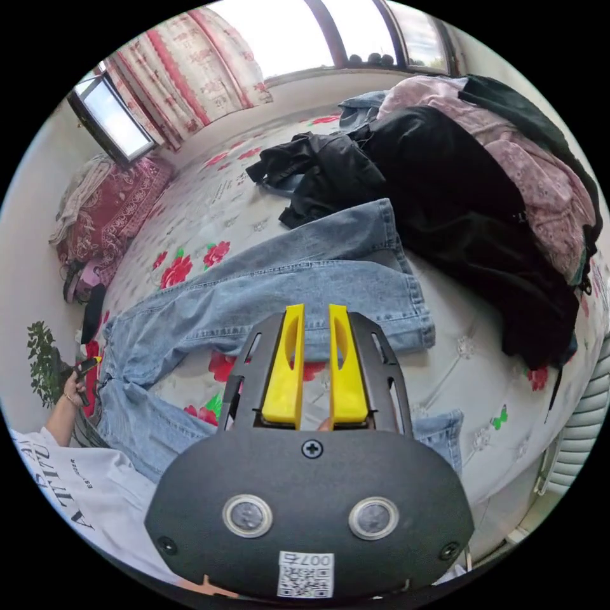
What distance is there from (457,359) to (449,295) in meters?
0.09

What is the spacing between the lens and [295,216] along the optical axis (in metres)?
0.33

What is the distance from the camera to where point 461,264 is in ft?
0.56

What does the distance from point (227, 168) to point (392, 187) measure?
2.793ft

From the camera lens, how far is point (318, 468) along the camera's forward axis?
3.9 cm

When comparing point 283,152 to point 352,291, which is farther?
point 283,152

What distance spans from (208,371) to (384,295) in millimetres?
295

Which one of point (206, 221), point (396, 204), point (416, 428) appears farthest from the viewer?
point (206, 221)

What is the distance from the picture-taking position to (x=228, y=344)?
24.8cm

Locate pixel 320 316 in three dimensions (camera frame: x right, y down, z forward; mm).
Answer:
(20, 5, 230)

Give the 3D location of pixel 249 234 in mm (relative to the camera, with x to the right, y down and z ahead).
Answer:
(-126, -174, 370)

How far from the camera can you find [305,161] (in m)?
0.34

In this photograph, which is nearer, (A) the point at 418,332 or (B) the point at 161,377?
(A) the point at 418,332

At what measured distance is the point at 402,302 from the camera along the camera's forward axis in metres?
0.20

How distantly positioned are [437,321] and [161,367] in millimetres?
500

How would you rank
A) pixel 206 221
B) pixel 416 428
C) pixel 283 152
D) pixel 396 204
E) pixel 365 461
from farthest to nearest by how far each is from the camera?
pixel 206 221 > pixel 283 152 > pixel 396 204 > pixel 416 428 > pixel 365 461

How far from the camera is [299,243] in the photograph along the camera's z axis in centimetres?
27.4

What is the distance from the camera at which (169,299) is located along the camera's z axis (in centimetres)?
36.3

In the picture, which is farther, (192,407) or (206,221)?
(206,221)

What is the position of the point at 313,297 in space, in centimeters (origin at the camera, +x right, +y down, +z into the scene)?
(1.1, -2.0, 23.9)

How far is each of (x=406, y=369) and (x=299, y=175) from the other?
0.45m

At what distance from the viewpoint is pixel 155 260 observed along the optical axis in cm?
49.6

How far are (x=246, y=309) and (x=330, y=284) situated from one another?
0.13m
